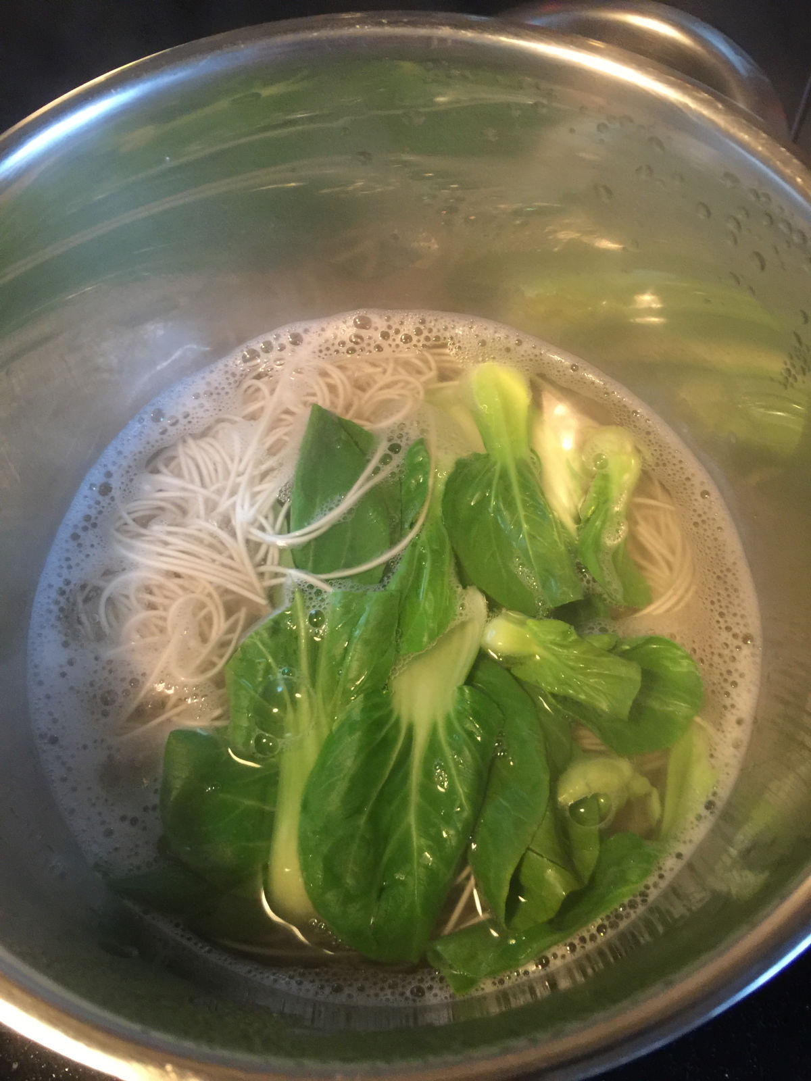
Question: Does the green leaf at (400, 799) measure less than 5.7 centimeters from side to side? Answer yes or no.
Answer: Yes.

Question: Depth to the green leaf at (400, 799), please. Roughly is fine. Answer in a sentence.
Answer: It's roughly 27 centimeters from the lens.

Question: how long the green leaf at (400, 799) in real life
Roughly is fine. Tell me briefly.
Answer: around 10 centimeters

